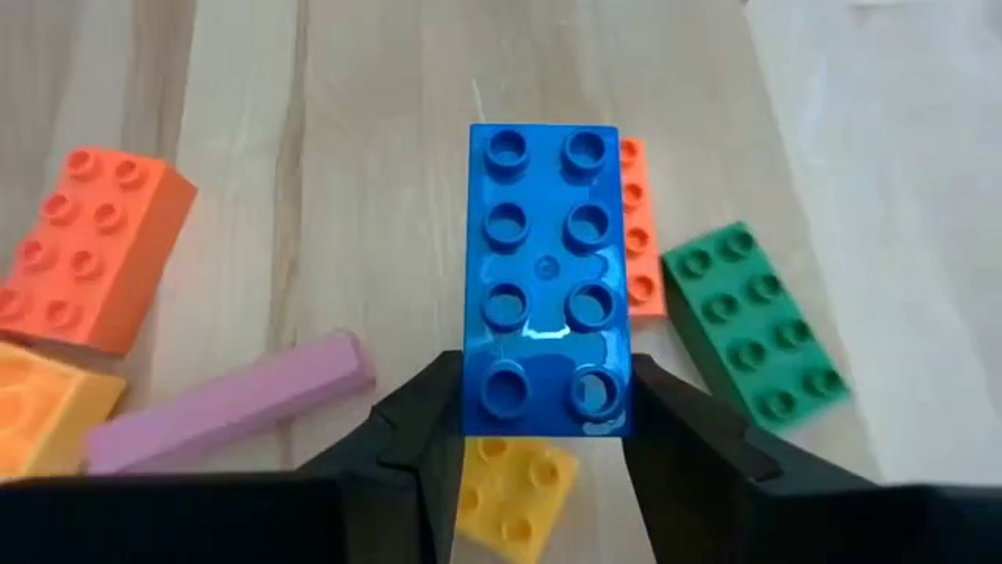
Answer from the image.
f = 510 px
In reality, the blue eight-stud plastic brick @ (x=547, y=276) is 3.1 centimetres wide.
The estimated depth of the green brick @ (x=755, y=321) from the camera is 15.7 centimetres.
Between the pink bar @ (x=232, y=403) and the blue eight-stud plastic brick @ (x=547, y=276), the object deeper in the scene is the pink bar.
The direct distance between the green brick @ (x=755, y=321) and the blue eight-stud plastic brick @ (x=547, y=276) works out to 9.2 centimetres.
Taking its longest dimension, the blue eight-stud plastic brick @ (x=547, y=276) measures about 6.4 centimetres.
